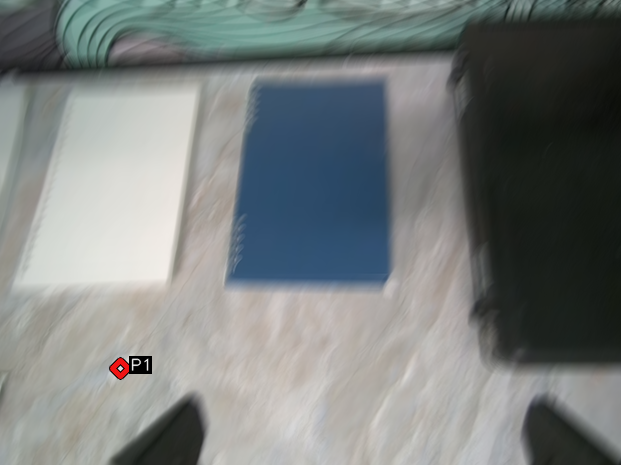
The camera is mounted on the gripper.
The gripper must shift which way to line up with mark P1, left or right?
Left

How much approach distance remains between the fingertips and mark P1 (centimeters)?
Around 14.3cm

